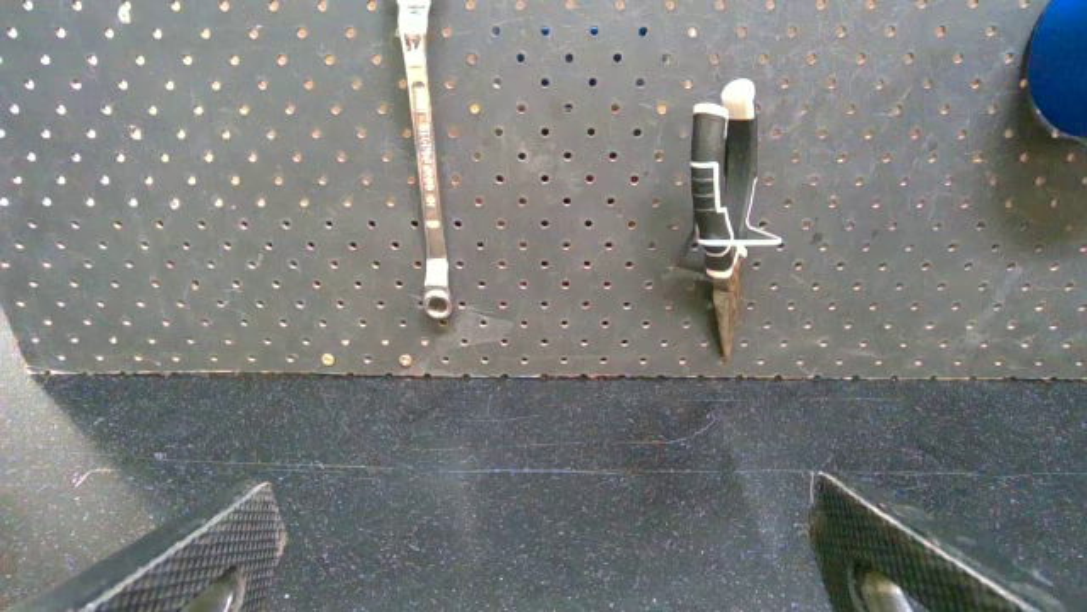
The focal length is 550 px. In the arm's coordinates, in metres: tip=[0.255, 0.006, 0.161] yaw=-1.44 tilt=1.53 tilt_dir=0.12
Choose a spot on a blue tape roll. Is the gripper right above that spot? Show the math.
Blue tape roll: pixel (1060, 68)
Where the gripper would land: below the image
Error right in the image: about 0.253 m
Error up in the image: about 0.249 m
Image right, in the arm's axes = (cos(yaw), sin(yaw)) = (cos(-1.44), sin(-1.44)) = (0.130, -0.991)
Image up, in the arm's axes = (-sin(yaw), cos(yaw)) = (0.991, 0.130)
Move = error right * image right + error up * image up = 0.253 * (0.130, -0.991) + 0.249 * (0.991, 0.130) = (0.280, -0.218) m
Goal = tip + move = (0.255, 0.006) + (0.280, -0.218) = (0.535, -0.212) m
Distance to move = sqrt(0.280^2 + (-0.218)^2) = 0.355 m
Lined up (within 0.02 m)? 0.355 >= 0.02, so no
